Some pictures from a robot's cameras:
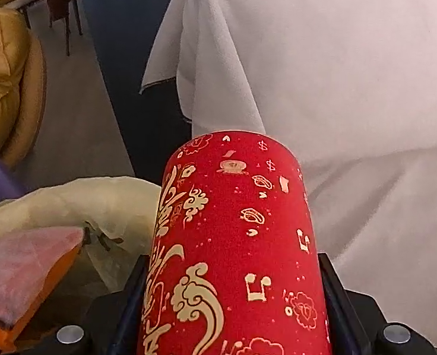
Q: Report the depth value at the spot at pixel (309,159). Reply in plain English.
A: Close to 363mm.
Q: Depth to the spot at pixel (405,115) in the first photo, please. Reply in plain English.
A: Its depth is about 341mm.
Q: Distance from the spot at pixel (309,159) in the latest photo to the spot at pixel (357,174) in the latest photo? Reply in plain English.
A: Close to 51mm.
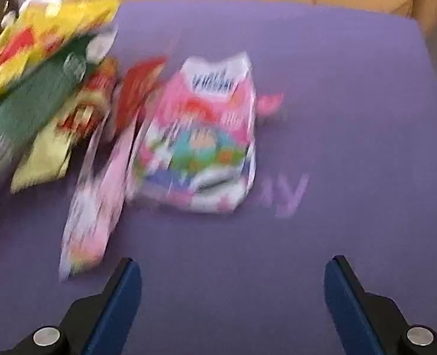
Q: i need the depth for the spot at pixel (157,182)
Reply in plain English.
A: The depth is 192mm.
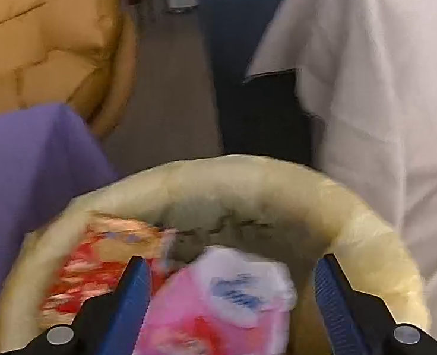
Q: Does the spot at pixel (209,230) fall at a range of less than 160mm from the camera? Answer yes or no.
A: No
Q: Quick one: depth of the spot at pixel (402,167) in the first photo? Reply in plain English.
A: Looks like 346mm.
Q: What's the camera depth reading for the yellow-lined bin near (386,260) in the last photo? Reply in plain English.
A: It's roughly 178mm from the lens.
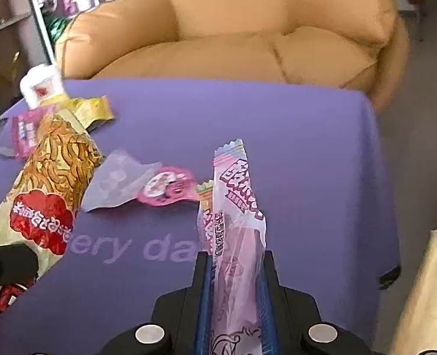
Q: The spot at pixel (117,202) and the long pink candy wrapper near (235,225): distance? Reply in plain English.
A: I'd say 226mm.
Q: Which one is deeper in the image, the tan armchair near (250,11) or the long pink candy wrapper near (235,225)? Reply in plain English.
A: Looks like the tan armchair.
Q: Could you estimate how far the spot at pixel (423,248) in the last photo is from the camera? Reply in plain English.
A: The spot at pixel (423,248) in the last photo sits about 824mm away.
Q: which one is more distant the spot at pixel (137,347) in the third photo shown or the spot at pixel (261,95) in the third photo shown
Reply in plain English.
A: The spot at pixel (261,95) in the third photo shown is deeper.
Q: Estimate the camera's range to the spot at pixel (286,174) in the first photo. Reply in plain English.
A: The depth is 109mm.
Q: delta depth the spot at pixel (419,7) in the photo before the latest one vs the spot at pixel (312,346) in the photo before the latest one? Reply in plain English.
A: 72mm, approximately.
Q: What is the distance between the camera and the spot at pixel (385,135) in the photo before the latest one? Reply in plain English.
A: About 289mm from the camera.
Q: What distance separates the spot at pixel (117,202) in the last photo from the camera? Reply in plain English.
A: The camera is 322mm from the spot at pixel (117,202) in the last photo.
